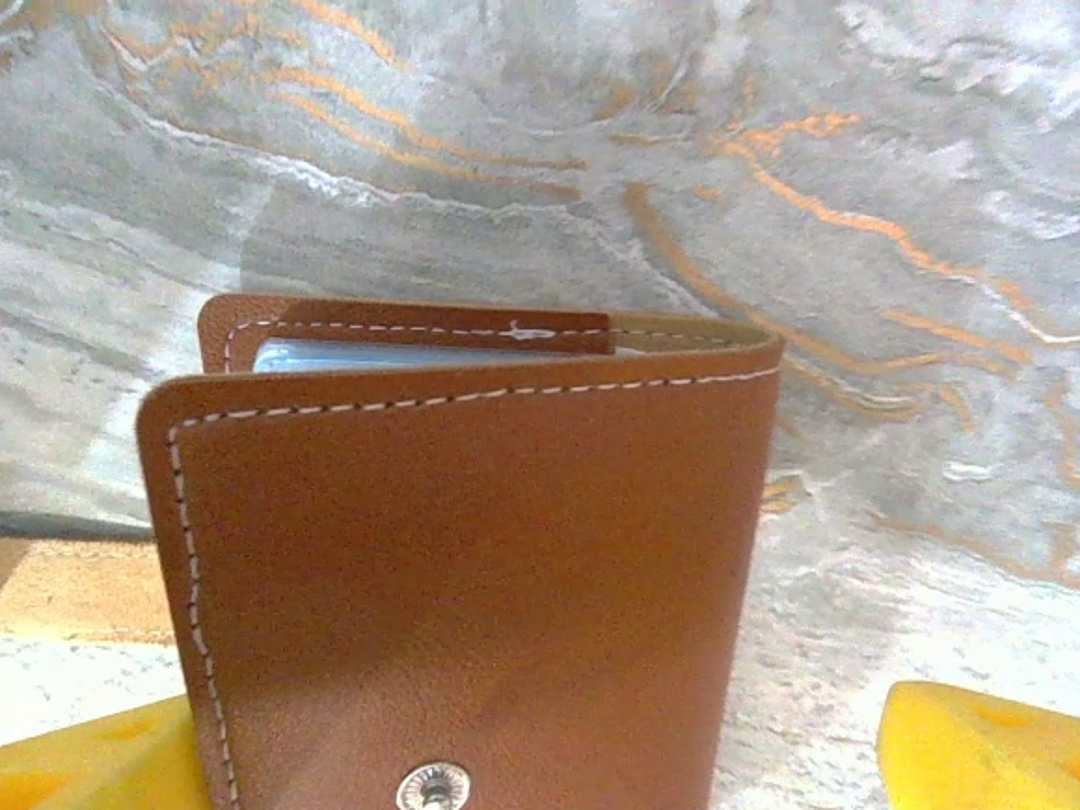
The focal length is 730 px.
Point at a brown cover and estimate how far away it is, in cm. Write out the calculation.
Pixel: (498, 615)
Endpoints: (165, 590), (738, 618)
Size in the image = √((738 − 165)² + (618 − 590)²) = 574 px
Physical size ≈ 6.5 cm
Depth = focal length × physical size / size in the image = 730 × 6.5 / 574 = 8.3 cm
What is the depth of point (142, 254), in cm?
10.3
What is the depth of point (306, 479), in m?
0.066
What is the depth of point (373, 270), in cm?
10.2
